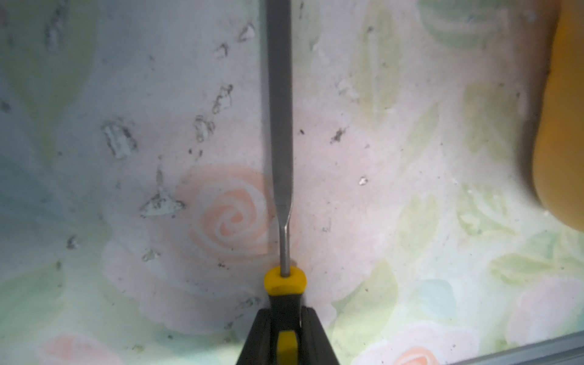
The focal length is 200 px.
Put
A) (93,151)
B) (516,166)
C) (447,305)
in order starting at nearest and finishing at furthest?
(93,151) → (516,166) → (447,305)

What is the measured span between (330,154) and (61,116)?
0.087 metres

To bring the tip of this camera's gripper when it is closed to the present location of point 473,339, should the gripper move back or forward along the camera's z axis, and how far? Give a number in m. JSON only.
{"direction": "forward", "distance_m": 0.022}

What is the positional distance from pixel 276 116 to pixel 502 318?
16.1 cm

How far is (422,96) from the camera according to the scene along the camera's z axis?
7.4 centimetres

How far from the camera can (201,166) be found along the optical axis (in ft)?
0.236

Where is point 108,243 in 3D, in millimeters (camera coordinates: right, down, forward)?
(-66, 18, 76)

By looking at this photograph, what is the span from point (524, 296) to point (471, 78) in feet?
0.386

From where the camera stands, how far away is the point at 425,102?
0.075 m

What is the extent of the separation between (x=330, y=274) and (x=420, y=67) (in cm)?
8.3

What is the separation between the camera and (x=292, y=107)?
0.226 feet

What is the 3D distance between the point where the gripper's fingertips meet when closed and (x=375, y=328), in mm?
49

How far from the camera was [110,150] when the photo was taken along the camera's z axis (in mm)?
67

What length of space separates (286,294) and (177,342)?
5.7 centimetres

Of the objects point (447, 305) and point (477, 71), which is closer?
point (477, 71)

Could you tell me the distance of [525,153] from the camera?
0.085m

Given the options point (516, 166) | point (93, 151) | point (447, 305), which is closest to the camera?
point (93, 151)

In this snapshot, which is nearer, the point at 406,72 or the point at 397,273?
the point at 406,72

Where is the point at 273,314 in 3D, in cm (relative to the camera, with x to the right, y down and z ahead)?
(-0.5, 4.7, 8.3)

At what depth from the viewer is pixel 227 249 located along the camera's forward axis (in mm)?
82

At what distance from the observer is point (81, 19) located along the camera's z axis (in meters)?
0.057

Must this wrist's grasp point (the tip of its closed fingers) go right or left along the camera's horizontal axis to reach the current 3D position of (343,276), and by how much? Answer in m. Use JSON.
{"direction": "right", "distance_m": 0.026}

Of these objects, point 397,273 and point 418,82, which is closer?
point 418,82

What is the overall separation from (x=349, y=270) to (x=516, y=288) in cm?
9.7

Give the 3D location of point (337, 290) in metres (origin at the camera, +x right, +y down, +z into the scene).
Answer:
(0.023, 0.043, 0.095)

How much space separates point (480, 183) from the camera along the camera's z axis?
8.7 cm

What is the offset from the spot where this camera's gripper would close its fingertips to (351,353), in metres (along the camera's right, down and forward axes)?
(0.034, 0.030, 0.013)
